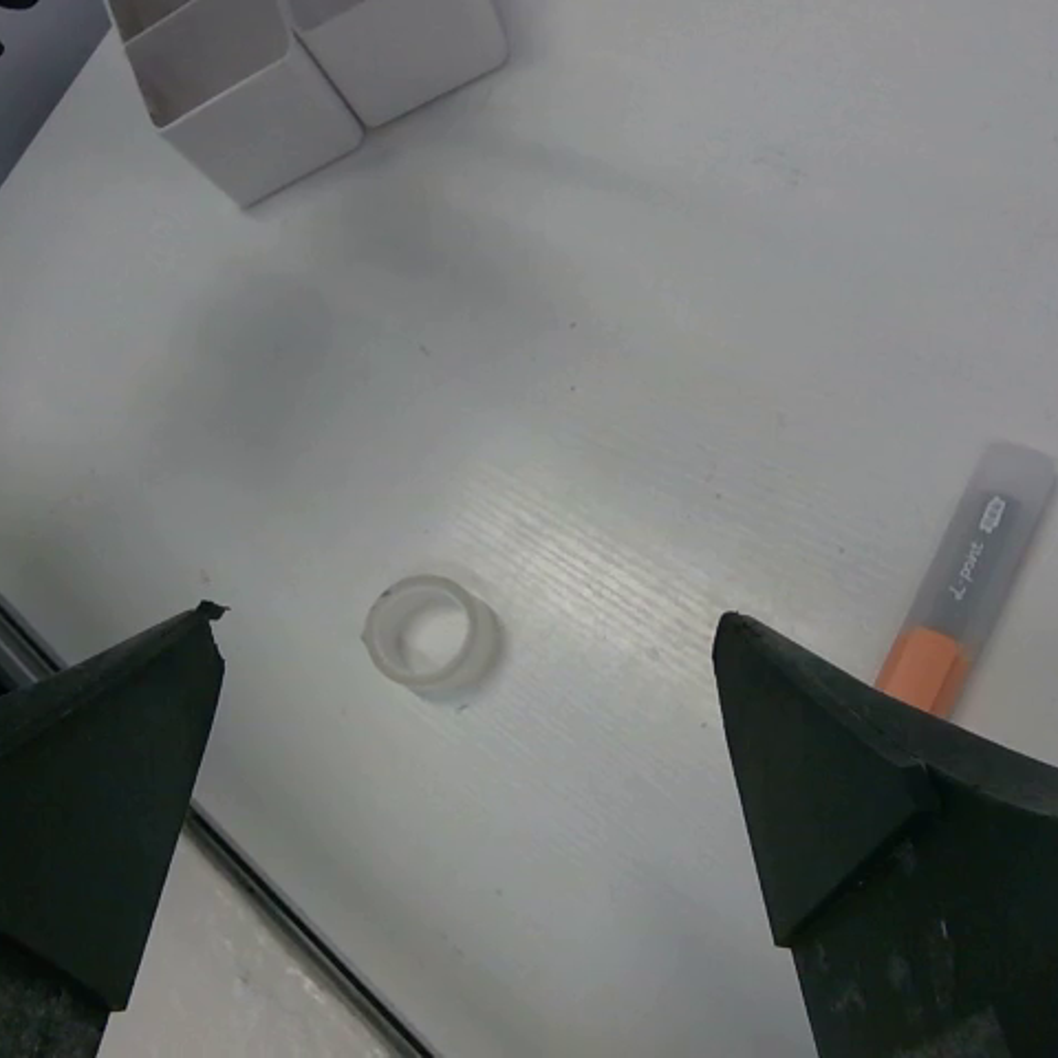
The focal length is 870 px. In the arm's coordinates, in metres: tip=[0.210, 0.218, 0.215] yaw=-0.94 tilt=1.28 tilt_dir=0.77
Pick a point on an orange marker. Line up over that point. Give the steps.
Orange marker: at (975, 563)
Spot straight below the gripper: (708, 759)
Error right in the picture ≈ 0.098 m
Error up in the picture ≈ 0.057 m
Picture right, in the arm's axes = (cos(yaw), sin(yaw)) = (cos(-0.94), sin(-0.94)) = (0.590, -0.808)
Picture up, in the arm's axes = (-sin(yaw), cos(yaw)) = (0.808, 0.590)
Move = error right · picture right + error up · picture up = 0.098 · (0.590, -0.808) + 0.057 · (0.808, 0.590) = (0.104, -0.046) m
Target = tip + move = (0.210, 0.218) + (0.104, -0.046) = (0.314, 0.172) m
Distance to move = √(0.104² + (-0.046)²) = 0.114 m
Lined up to begin with (within 0.02 m)? 0.114 ≥ 0.02, so no
